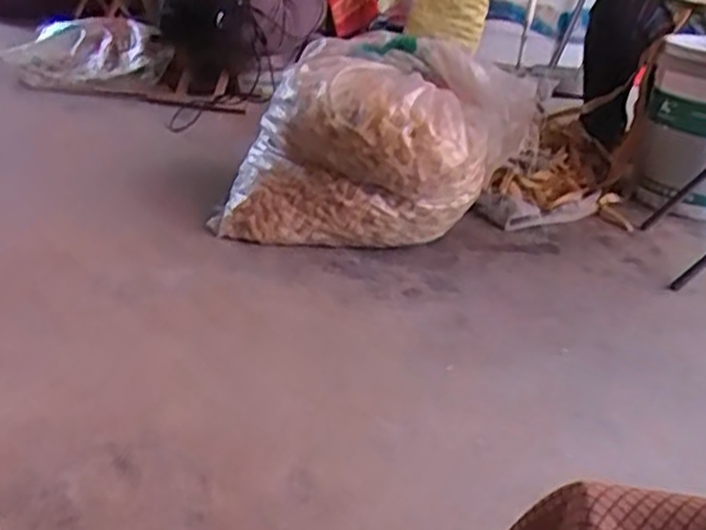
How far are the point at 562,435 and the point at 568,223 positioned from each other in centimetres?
78.5

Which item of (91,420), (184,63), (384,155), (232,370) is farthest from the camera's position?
(184,63)

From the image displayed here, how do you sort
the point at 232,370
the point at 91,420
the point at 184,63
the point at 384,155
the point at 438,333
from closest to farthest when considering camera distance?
1. the point at 91,420
2. the point at 232,370
3. the point at 438,333
4. the point at 384,155
5. the point at 184,63

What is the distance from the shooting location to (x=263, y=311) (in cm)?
122.5

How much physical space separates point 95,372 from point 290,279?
0.369 meters

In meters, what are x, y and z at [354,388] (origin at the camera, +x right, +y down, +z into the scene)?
(0.002, 0.164, 1.041)

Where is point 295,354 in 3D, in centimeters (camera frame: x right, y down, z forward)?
(-8.1, 12.7, 110.8)

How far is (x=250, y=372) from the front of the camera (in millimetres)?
1075

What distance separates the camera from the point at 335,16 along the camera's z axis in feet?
7.849

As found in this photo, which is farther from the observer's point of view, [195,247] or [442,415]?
[195,247]

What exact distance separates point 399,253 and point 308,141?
26.4cm

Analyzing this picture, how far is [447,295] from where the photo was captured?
133.7 cm

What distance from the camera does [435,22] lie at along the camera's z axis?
249.7 cm

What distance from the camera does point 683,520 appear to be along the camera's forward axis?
0.302 metres

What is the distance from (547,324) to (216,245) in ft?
1.992

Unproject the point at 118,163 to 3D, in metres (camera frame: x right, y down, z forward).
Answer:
(-0.591, -0.256, 1.958)

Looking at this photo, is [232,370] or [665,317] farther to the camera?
[665,317]

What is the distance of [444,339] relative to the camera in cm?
120.9

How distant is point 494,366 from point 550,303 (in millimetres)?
211

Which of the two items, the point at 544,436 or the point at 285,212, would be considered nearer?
the point at 544,436

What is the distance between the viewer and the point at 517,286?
55.28 inches

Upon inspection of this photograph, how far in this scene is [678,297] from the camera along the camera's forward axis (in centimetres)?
136.9

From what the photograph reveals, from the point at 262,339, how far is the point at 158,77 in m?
1.531
